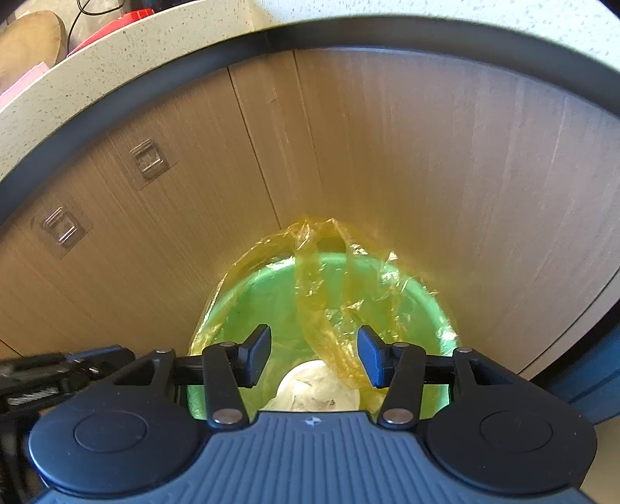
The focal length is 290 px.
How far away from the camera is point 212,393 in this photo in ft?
0.21

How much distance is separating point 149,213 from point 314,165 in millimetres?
210

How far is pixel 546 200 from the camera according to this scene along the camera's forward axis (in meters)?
0.17

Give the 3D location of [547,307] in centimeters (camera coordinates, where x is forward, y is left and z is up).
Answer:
(22.4, -23.9, -4.5)

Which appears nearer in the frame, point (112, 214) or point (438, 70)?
point (438, 70)

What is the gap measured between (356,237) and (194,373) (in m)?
0.28

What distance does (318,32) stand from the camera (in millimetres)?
207

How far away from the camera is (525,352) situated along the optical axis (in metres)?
0.28

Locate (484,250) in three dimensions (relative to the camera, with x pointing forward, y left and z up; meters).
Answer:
(0.250, -0.168, 0.013)

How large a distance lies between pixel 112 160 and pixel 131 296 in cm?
15.8

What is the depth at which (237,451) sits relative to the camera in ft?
0.14

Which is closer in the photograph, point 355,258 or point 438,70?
point 438,70

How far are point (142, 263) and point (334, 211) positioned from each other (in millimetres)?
260

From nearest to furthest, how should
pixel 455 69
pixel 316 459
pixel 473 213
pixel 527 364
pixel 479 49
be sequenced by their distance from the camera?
pixel 316 459
pixel 479 49
pixel 455 69
pixel 473 213
pixel 527 364

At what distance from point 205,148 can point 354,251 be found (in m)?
0.20

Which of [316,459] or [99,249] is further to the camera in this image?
[99,249]

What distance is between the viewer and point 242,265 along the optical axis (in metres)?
0.38

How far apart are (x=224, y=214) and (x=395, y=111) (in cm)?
22.9

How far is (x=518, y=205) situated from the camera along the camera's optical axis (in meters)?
0.19

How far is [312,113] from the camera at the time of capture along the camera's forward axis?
0.30 meters

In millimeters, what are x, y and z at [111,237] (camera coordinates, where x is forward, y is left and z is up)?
(244, 210, 27)

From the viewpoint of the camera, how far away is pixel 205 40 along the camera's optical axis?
203 mm

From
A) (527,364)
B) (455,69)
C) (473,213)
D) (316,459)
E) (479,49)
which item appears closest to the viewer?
(316,459)
